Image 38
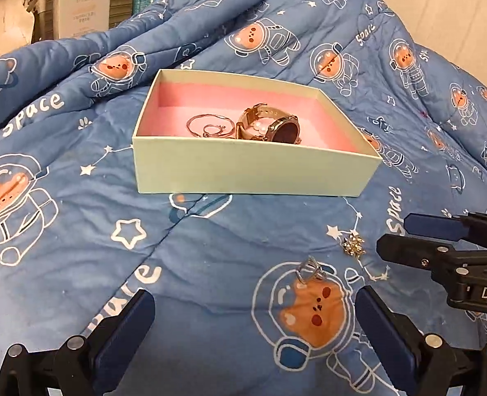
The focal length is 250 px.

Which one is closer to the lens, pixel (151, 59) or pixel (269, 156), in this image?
pixel (269, 156)

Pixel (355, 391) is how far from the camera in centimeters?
Looks like 9.6 cm.

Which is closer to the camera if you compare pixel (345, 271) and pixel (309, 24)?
Pretty sure it's pixel (345, 271).

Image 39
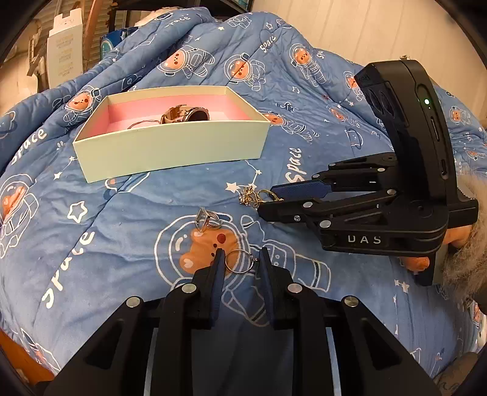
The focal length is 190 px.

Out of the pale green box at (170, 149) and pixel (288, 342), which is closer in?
Pixel (288, 342) sits closer.

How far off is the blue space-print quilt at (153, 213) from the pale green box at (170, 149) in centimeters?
About 6.4 cm, straight-line.

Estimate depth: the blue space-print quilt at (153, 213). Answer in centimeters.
Its depth is about 13.6 cm.

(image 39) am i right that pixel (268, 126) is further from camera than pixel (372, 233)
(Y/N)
Y

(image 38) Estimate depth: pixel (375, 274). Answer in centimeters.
I'd say 16.3 cm.

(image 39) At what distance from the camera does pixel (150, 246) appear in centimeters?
The depth is 11.7 cm.

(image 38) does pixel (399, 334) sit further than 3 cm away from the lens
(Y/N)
Y

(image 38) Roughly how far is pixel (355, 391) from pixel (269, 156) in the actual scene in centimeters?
~16.0 cm

